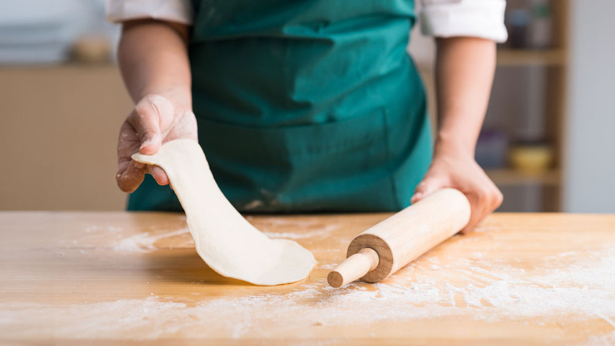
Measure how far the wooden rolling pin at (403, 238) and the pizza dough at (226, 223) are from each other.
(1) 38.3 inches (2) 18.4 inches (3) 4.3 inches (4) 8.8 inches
4
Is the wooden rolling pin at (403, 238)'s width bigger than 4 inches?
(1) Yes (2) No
2
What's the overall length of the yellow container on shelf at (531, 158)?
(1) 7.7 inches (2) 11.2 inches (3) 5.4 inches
3
